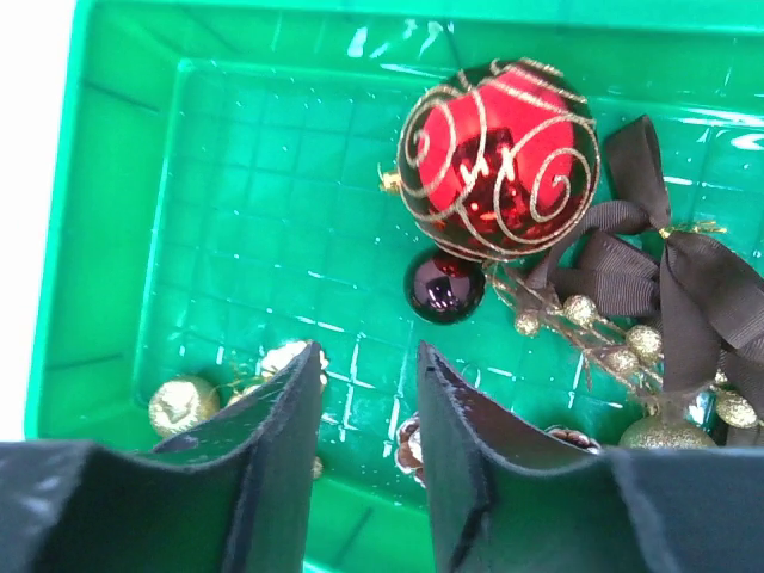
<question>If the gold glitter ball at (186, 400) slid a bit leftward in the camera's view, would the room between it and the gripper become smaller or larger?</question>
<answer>Larger.</answer>
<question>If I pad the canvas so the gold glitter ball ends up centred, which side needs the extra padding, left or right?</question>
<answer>Left.</answer>
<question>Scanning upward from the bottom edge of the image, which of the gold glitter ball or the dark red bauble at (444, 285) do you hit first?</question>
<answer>The gold glitter ball.</answer>
